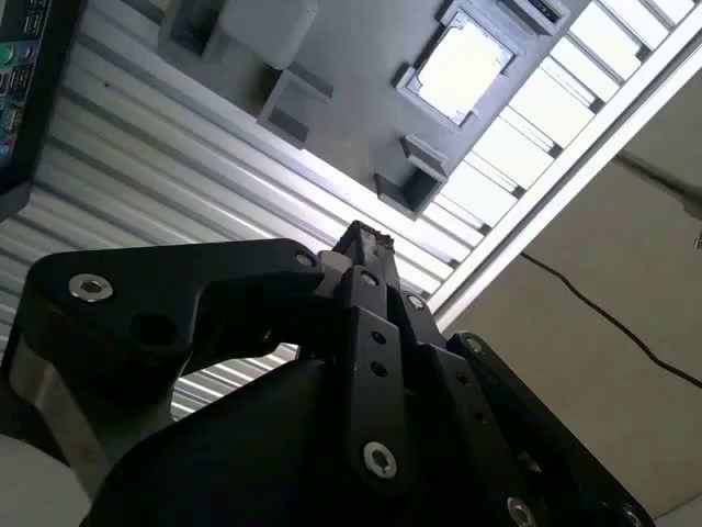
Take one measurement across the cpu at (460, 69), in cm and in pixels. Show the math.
Physical span ≈ 4.4 cm
Edge pixels: (433, 49), (486, 90)
Apparent span = sqrt((486 - 433)^2 + (90 - 49)^2) = 67 px
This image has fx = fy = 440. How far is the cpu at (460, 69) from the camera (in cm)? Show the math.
Depth = focal length * physical span / apparent span = 440 * 4.4 / 67 = 28.9 cm
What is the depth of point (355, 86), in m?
0.294
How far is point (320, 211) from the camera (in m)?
0.351
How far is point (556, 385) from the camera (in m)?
1.637
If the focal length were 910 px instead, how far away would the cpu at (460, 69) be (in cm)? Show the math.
Depth = focal length * physical span / apparent span = 910 * 4.4 / 67 = 59.8 cm
